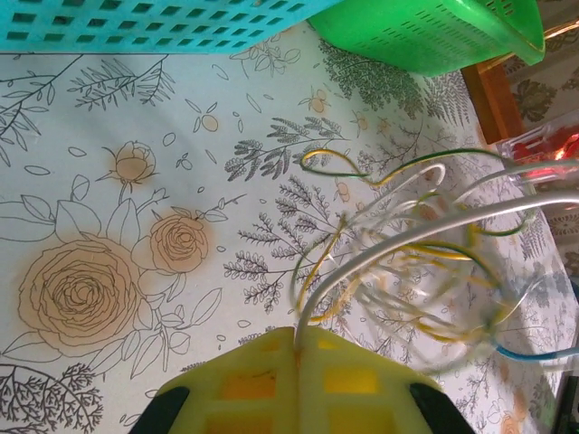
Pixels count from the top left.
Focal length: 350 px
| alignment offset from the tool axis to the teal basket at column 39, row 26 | 8.4 cm to the left, 7.8 cm up |
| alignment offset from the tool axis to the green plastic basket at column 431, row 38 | 9.8 cm to the right, 7.8 cm up |
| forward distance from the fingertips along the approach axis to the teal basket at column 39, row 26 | 5.9 cm |
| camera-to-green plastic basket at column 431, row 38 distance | 25.5 cm |
